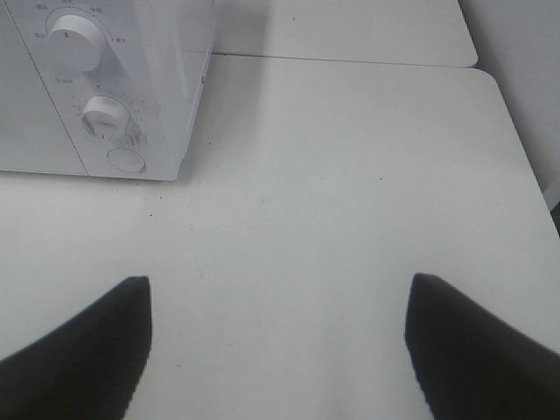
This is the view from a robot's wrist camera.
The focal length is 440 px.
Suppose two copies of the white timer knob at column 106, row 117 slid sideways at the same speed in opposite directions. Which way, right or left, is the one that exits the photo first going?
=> Left.
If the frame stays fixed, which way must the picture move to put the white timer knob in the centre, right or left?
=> Right.
